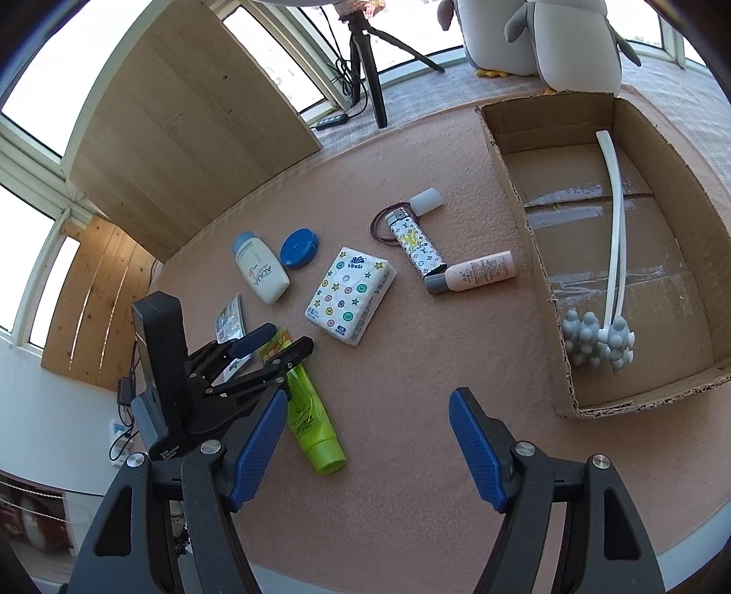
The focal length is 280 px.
Q1. Out of the surface at (226,285) and the surface at (166,432), which is closer in?
A1. surface at (166,432)

Q2. Please determine whether the surface at (242,351) is closer to the camera than the surface at (456,521). Answer yes or no.
A2. No.

Q3. In this photo, does the surface at (207,278) lie less than 66 centimeters from the point the shot was taken from? Answer yes or no.
A3. Yes.

Q4. Please tell me whether the surface at (174,230) or the surface at (599,353) is farther from the camera.
A4. surface at (174,230)

Q5. I want to know how far the surface at (166,432) is from the surface at (207,278). (Unit: cm) Round it. Leave out the unit.
A5. 35

